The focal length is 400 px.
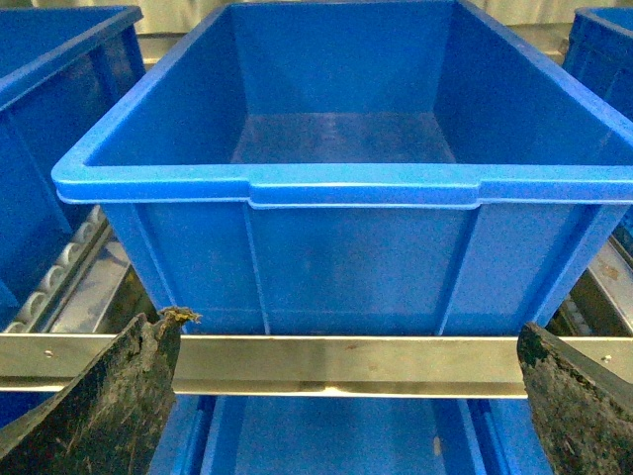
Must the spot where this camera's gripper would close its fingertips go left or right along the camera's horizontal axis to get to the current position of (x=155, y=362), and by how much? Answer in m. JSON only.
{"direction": "left", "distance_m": 0.044}

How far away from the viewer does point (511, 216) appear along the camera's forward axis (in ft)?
0.733

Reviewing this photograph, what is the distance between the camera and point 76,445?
0.066 metres

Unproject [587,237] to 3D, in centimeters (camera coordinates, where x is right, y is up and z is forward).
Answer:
(16.3, 0.3, 23.5)

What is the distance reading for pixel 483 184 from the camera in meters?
0.199

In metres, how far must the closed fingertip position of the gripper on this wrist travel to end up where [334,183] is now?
0.109

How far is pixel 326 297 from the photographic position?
0.918ft

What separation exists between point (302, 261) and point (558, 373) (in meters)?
0.182

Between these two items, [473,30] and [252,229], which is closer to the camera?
[252,229]

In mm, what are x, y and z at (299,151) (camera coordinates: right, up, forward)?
(-25, 130, 570)

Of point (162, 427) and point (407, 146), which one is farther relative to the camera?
point (407, 146)

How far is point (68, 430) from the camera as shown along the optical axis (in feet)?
0.213

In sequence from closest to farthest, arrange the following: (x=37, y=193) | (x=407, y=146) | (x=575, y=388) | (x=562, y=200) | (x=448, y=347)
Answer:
(x=575, y=388) → (x=562, y=200) → (x=448, y=347) → (x=37, y=193) → (x=407, y=146)

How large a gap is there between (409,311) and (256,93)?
0.480 meters

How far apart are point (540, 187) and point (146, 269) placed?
24.2cm

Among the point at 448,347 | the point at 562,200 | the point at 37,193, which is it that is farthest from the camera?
the point at 37,193

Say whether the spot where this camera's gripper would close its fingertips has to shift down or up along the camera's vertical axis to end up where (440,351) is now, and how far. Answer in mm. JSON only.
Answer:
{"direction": "down", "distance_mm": 57}

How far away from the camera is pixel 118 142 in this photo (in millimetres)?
258

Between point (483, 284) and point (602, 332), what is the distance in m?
0.146

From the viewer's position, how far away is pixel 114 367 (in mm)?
77

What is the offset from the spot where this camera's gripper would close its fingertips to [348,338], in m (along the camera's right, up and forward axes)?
(0.015, -0.046, 0.176)

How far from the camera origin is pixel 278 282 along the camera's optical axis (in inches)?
10.58

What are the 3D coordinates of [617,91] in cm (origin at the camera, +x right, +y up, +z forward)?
(38.1, 19.0, 49.4)

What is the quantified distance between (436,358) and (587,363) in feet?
0.714

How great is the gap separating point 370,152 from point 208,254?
1.209 ft

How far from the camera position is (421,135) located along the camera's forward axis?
0.596 m

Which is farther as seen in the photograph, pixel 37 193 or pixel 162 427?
pixel 37 193
